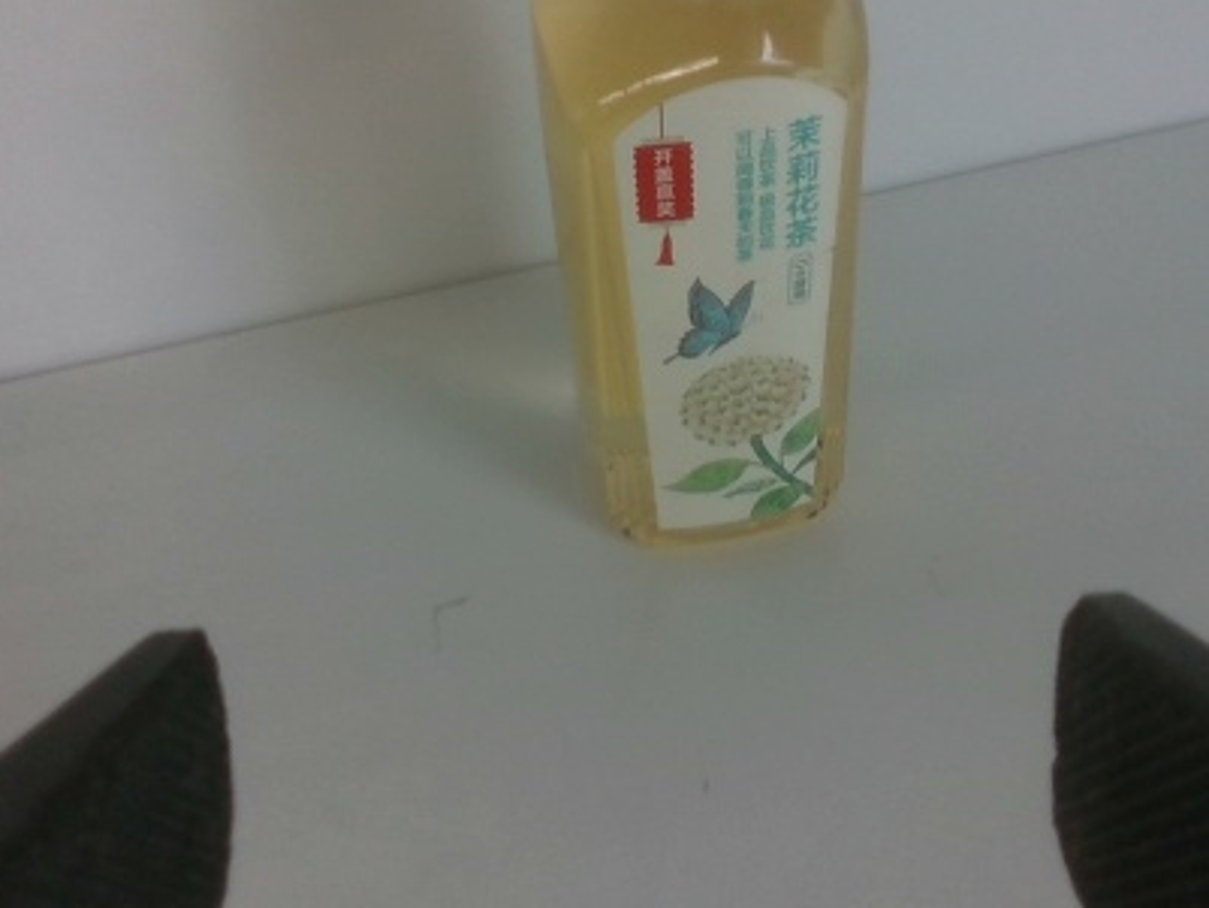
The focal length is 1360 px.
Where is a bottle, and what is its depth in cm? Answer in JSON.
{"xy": [703, 218], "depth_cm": 26.0}
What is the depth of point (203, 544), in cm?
34.6
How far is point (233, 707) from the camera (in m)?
0.309
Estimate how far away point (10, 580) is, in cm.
34.2
